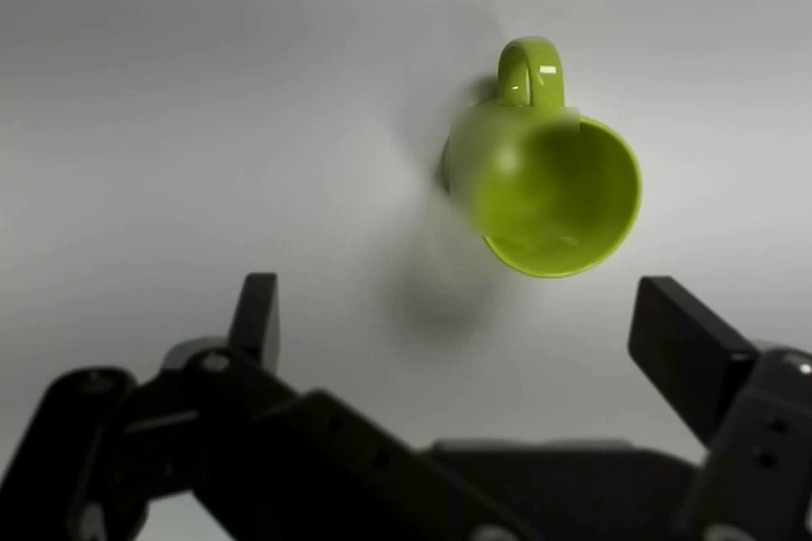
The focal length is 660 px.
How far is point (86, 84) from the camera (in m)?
0.402
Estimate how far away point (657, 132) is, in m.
0.428
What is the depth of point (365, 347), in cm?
46.5
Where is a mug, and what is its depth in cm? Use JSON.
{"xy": [542, 172], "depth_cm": 42.4}
